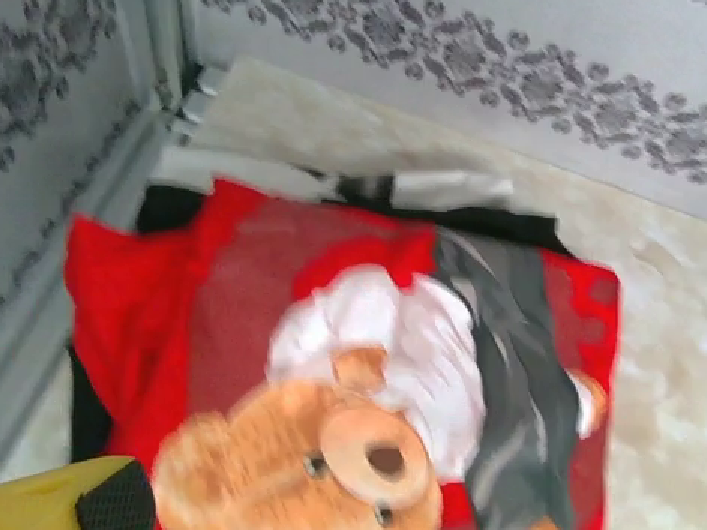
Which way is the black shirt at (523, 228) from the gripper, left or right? Right.
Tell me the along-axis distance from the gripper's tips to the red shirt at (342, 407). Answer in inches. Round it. 6 in.
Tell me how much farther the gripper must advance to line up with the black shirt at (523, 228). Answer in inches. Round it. 11 in.
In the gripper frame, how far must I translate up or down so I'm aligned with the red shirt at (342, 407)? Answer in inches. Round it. Down by 4 in.
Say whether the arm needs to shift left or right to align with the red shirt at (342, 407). Left.
